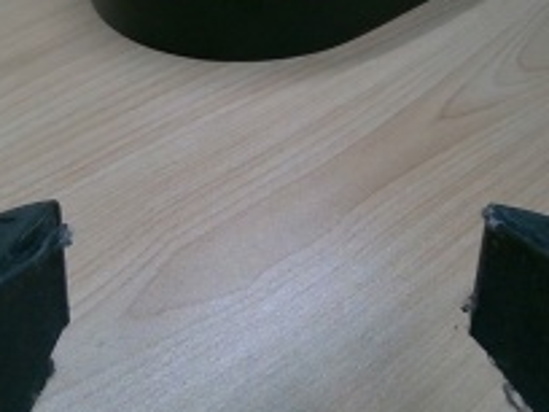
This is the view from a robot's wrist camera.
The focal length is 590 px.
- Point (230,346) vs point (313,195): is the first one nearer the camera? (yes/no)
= Yes
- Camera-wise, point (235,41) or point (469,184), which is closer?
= point (469,184)
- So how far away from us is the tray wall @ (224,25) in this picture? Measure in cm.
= 22
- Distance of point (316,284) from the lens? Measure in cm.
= 17
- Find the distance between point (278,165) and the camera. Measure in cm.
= 20
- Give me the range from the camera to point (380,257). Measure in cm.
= 17
